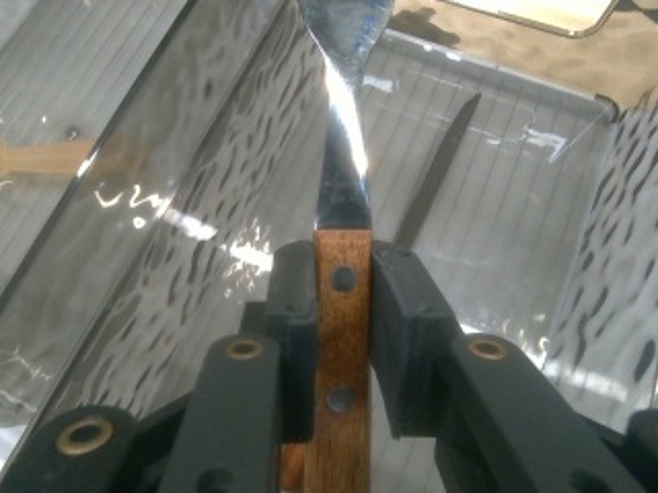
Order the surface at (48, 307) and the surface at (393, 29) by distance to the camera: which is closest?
The surface at (48, 307)
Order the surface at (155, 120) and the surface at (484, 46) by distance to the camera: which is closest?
The surface at (155, 120)
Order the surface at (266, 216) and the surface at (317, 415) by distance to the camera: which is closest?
The surface at (317, 415)
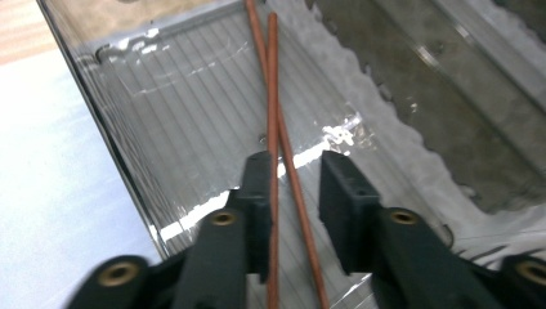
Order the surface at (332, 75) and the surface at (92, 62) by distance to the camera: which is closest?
The surface at (92, 62)
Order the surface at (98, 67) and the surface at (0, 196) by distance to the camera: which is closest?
The surface at (0, 196)
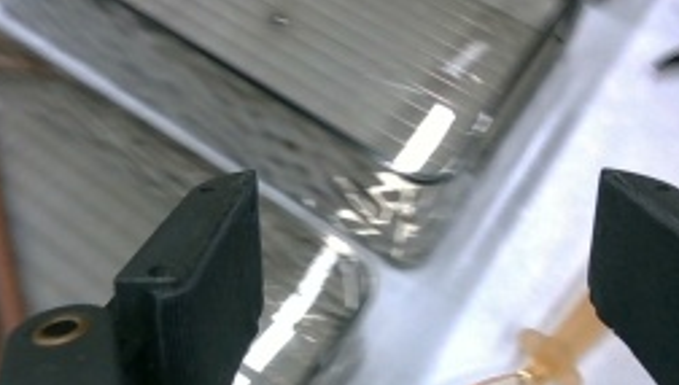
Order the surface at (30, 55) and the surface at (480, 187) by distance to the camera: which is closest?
The surface at (30, 55)
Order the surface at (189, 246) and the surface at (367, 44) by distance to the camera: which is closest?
The surface at (189, 246)
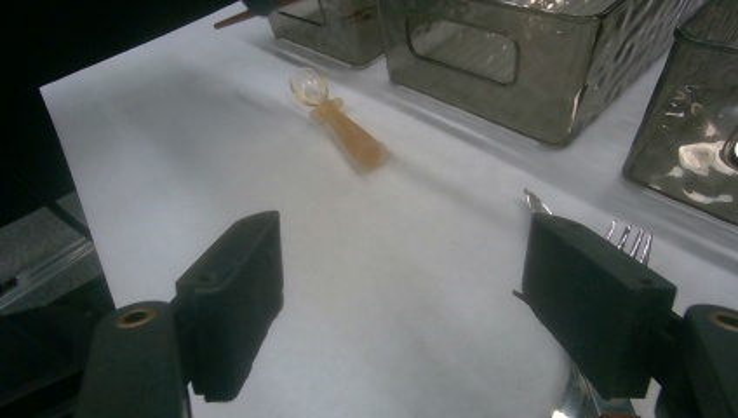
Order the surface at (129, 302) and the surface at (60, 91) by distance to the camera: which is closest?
The surface at (129, 302)
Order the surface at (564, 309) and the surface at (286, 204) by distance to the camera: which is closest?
The surface at (564, 309)
